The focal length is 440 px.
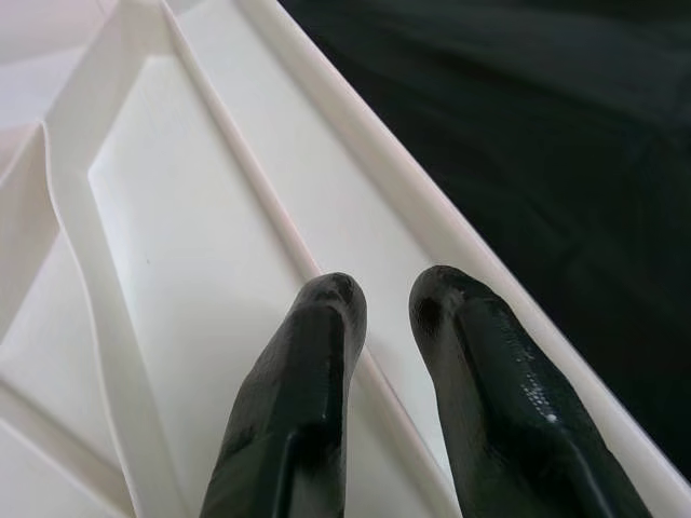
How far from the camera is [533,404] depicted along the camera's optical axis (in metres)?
0.059

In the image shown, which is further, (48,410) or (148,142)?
(148,142)

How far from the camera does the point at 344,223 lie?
158 mm

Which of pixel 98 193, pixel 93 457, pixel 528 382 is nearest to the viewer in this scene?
pixel 528 382

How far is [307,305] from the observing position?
0.078 meters

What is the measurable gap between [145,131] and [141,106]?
17mm

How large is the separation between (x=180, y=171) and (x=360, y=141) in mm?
75

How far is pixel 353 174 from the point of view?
17.9 cm

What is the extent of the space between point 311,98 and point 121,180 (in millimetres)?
83

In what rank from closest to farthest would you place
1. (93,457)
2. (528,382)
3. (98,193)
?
(528,382)
(93,457)
(98,193)

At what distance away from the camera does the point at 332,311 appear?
0.247ft

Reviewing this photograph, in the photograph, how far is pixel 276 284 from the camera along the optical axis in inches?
5.67

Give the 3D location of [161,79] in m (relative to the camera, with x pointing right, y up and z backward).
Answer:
(-0.092, 0.088, -0.212)

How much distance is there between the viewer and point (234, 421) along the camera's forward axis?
0.210 ft

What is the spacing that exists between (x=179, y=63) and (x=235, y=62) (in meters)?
0.045

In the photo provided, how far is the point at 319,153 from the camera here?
185mm

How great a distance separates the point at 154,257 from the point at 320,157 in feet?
0.251

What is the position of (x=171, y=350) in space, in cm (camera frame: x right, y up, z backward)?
(-5.4, -2.8, -13.1)

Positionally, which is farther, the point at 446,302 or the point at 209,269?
the point at 209,269

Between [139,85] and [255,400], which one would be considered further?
[139,85]

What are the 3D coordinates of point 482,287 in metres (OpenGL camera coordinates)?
(0.025, -0.005, -0.081)

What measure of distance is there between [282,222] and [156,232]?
0.047 m

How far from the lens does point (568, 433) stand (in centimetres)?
5.7
